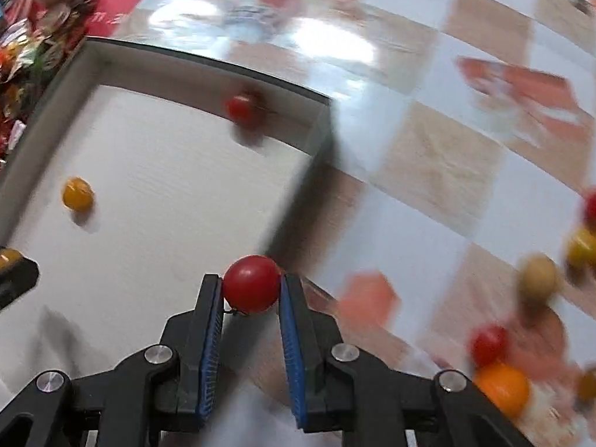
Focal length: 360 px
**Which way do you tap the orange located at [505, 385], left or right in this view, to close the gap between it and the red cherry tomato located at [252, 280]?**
left

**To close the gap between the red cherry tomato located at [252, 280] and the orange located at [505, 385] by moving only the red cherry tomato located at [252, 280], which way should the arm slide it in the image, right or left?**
right

